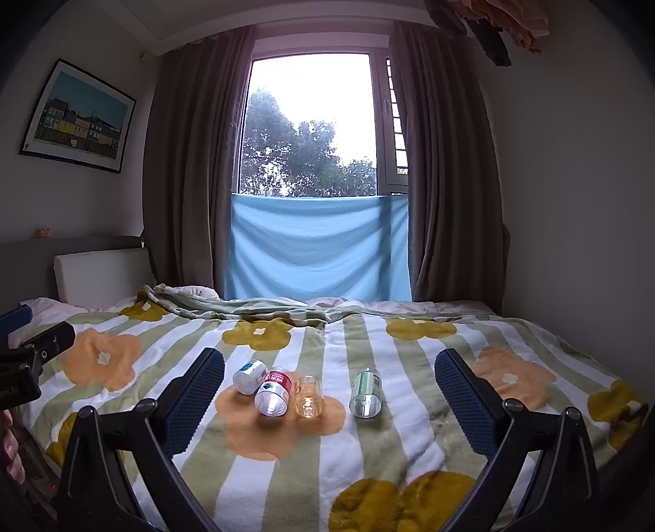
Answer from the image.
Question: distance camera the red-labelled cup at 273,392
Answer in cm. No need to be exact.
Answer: 44 centimeters.

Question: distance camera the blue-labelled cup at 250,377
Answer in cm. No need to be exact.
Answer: 49 centimeters.

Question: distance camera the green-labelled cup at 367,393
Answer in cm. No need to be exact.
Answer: 43 centimeters.

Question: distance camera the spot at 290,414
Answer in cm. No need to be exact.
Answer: 44 centimeters.

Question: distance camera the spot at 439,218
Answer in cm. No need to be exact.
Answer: 115 centimeters.

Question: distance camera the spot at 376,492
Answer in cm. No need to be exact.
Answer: 25 centimeters.

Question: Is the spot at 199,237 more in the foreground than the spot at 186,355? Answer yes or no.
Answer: No.

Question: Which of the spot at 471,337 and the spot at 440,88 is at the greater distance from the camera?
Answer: The spot at 440,88.

